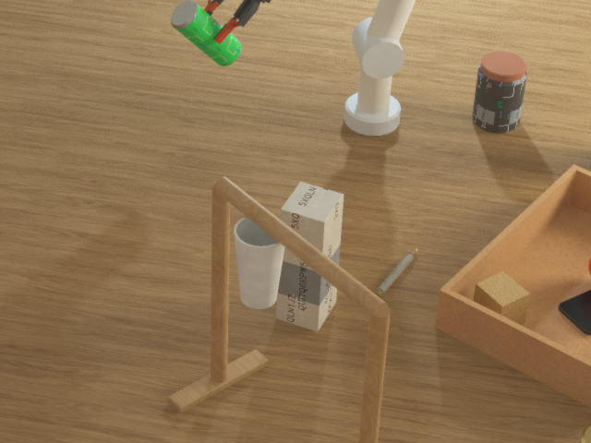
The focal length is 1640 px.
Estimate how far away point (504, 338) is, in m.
2.384
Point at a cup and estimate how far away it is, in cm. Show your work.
Position in the image: (257, 264)
Edges: (257, 226), (265, 307)
Span in pixels = √((265 - 257)² + (307 - 226)²) = 81 px
Real span ≈ 10.7 cm
Depth = focal length · real span / span in pixels = 1640 · 10.7 / 81 = 216.6 cm
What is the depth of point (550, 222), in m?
2.665
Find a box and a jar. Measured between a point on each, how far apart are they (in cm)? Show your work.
Box: pixel (503, 297), depth ≈ 242.6 cm
Jar: pixel (500, 92), depth ≈ 279.8 cm
Offset in the image plane ≈ 33.5 cm
Depth offset = 279.8 - 242.6 = 37.2 cm
Distance = √(offset in the image plane² + depth offset²) = √(33.5² + 37.2²) = 50.1 cm
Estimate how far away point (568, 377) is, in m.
2.343
